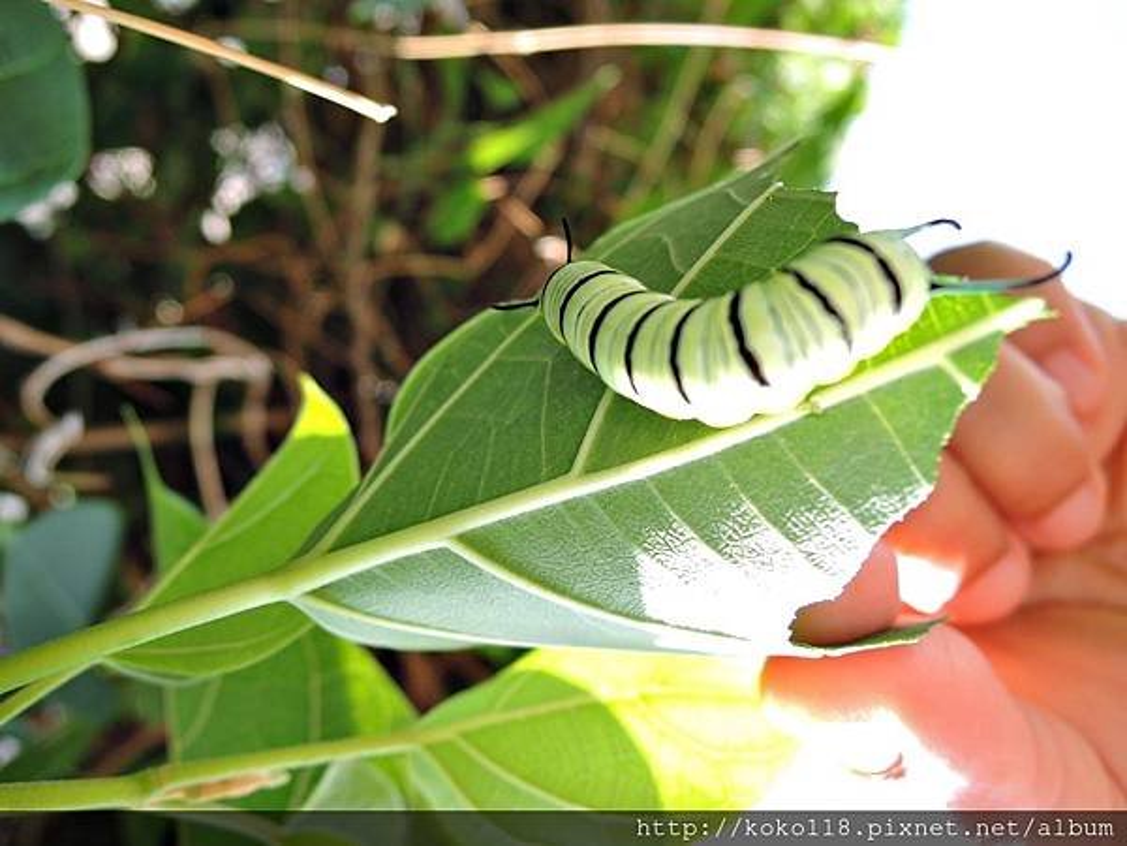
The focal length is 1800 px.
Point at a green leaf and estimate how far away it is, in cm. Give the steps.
Location: (635, 478)
Edges: (297, 602), (1035, 314)
Span in the image = √((1035 − 297)² + (602 − 314)²) = 792 px
Physical span ≈ 8.8 cm
Distance from the camera = focal length × physical span ÷ span in the image = 1800 × 8.8 ÷ 792 = 20.0 cm
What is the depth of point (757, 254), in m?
0.196
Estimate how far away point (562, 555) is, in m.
0.203
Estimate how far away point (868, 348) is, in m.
0.179
